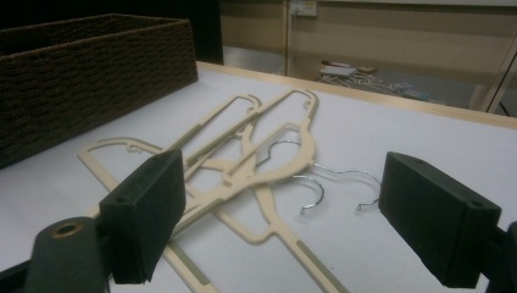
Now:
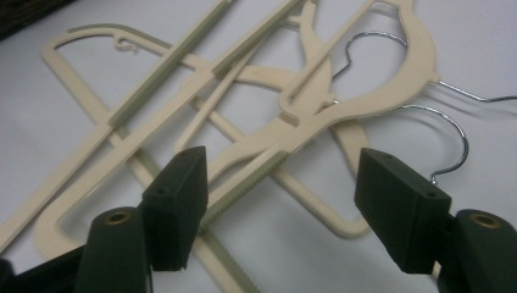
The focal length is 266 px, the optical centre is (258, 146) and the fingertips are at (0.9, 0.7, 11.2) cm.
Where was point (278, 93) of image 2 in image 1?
[223, 172]
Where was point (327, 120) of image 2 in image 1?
[248, 183]
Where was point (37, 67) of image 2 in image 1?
[74, 161]
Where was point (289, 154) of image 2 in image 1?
[224, 200]
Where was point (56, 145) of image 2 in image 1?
[80, 204]
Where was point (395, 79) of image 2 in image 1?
[290, 162]
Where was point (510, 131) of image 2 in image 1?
[352, 188]
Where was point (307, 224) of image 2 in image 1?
[233, 238]
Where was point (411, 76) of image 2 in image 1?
[299, 160]
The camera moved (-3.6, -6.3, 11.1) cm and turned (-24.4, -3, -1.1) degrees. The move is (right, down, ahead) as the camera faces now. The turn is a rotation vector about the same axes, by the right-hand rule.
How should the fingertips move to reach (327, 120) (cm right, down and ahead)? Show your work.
Match in image 1: (248, 183)
Lens distortion: small
Corrected for the turn = (248, 183) rotated by (24.4, 3, 1.1) degrees = (262, 67)
Shift in x = 262 - 327 = -65 px
Pixels from centre = 262 - 258 = 4 px
Depth = (focal length · move right - pixels from centre · move ahead) / shift = (266 · (-3.6) - 4 · 11.1) / (-65) = (-957.6 - 44.4) / (-65) = -1002 / (-65) = 15.4 cm
Right of the camera = (x - centre x) · depth / focal length = (327 - 258) · 15.4 / 266 = 4.0 cm
Down from the camera = (y - centre y) · depth / focal length = (120 - 146) · 15.4 / 266 = -1.5 cm
Offset = (right, down, depth) - fingertips = (4.0, -1.5, 15.4) - (0.9, 0.7, 11.2) = (3.1, -2.2, 4.2) cm
Would the fingertips close on that exact spot? no
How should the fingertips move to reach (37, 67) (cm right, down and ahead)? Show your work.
Match in image 1: (74, 161)
Lens distortion: small
Corrected for the turn = (74, 161) rotated by (24.4, 3, 1.1) degrees = (83, 41)
Shift in x = 83 - 37 = 46 px
Pixels from centre = 83 - 258 = -175 px
Depth = (focal length · move right - pixels from centre · move ahead) / shift = (266 · (-3.6) - (-175) · 11.1) / 46 = (-957.6 - (-1942.5)) / 46 = 984.9 / 46 = 21.4 cm
Right of the camera ≈ -18.0 cm
Down from the camera ≈ -6.4 cm
Offset = (right, down, depth) - fingertips = (-18.0, -6.4, 21.4) - (0.9, 0.7, 11.2) = (-18.9, -7.1, 10.2) cm
Would the fingertips close on that exact spot? no
